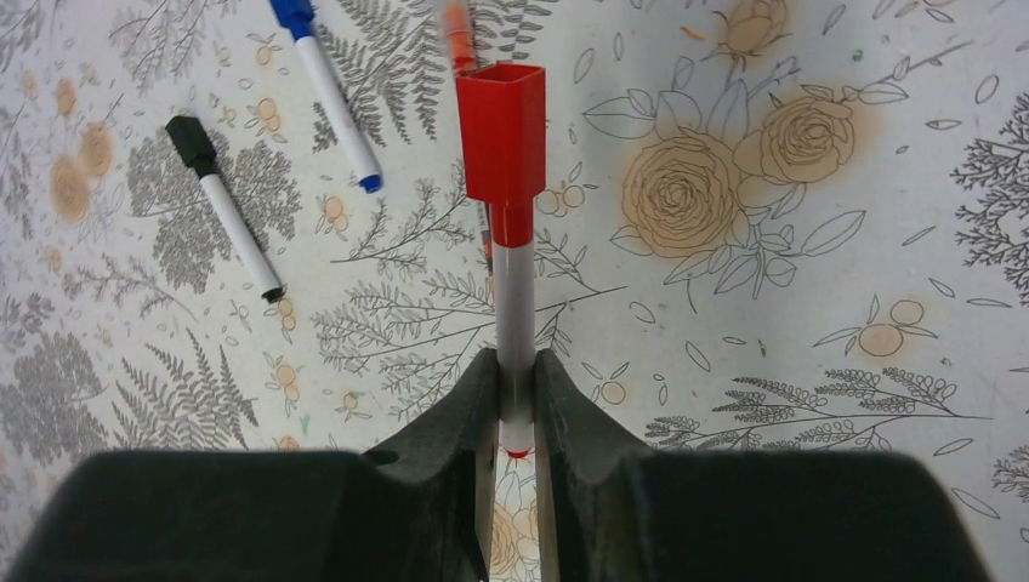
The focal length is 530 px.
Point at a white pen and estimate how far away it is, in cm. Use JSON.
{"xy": [187, 133], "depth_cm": 25.8}
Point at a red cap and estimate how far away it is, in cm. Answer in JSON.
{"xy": [501, 91], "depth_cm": 9.1}
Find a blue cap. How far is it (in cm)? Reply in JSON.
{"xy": [369, 182], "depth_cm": 22.2}
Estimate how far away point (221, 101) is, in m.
0.259
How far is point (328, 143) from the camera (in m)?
0.236
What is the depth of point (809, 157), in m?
0.162
